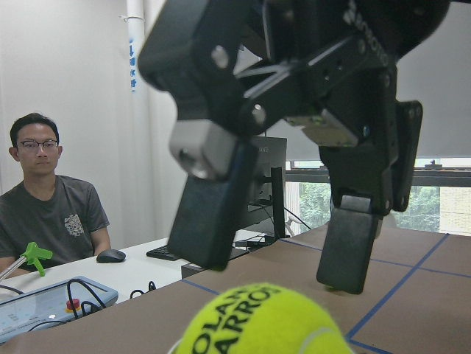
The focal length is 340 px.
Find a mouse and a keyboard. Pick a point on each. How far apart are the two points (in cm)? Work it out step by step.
Mouse: at (108, 256), depth ≈ 125.1 cm
Keyboard: at (160, 252), depth ≈ 129.8 cm
Offset in the image plane ≈ 18.1 cm
Depth offset = 129.8 - 125.1 = 4.7 cm
Straight-line distance = sqrt(offset in the image plane^2 + depth offset^2) = sqrt(18.1^2 + 4.7^2) = 18.7 cm
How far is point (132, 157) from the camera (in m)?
2.60
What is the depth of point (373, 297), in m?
0.66
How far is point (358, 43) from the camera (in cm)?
12.8
